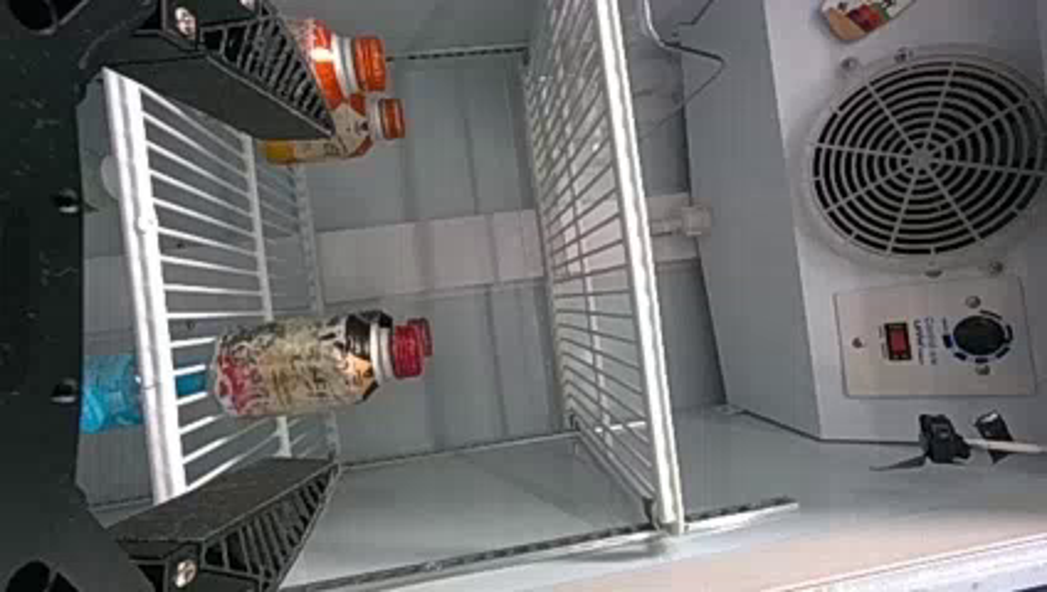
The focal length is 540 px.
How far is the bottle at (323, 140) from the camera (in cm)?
48.9
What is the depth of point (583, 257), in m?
0.475
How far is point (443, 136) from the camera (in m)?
0.665
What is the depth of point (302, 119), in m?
0.158
